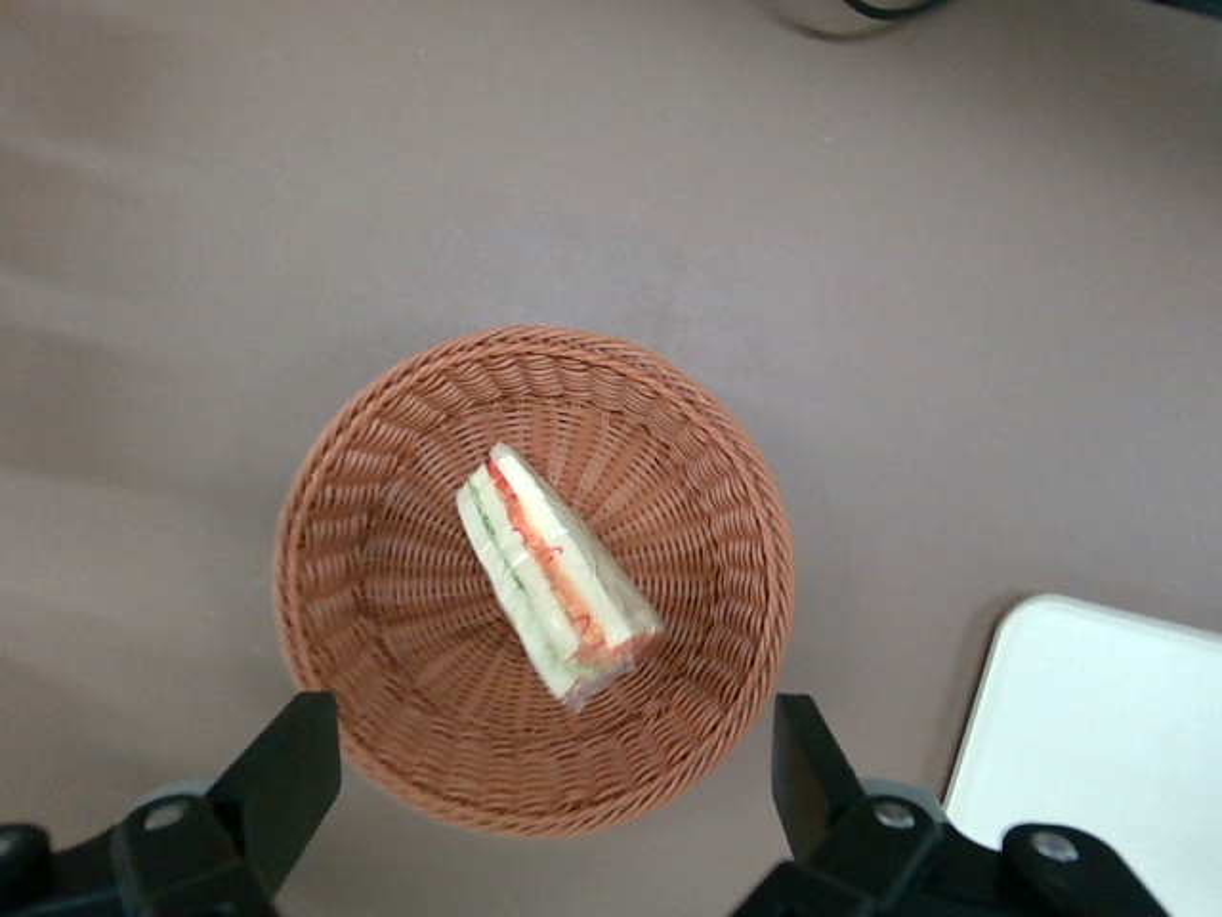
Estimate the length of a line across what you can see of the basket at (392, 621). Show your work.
Real size ≈ 29.1 cm
Edges: (390, 371), (682, 789)
Size in pixels = √((682 − 390)² + (789 − 371)²) = 510 px
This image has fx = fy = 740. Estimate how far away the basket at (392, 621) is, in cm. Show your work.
Depth = focal length × real size / size in pixels = 740 × 29.1 / 510 = 42.2 cm
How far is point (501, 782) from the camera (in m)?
0.45
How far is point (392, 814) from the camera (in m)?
0.48
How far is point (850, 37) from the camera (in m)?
0.45
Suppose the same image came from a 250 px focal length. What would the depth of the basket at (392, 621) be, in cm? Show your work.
Depth = focal length × real size / size in pixels = 250 × 29.1 / 510 = 14.3 cm
